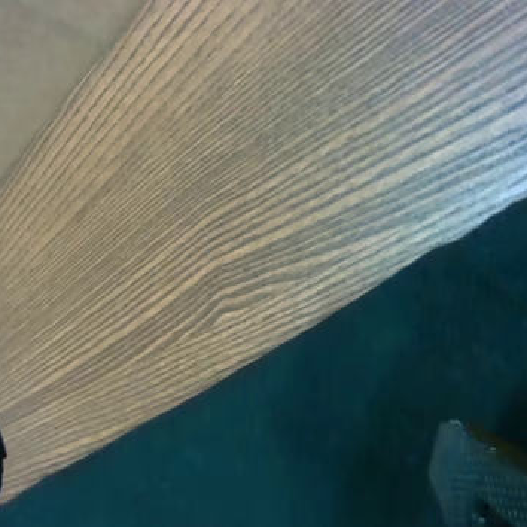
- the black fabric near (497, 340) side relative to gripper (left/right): right
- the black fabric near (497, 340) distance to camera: 134 millimeters
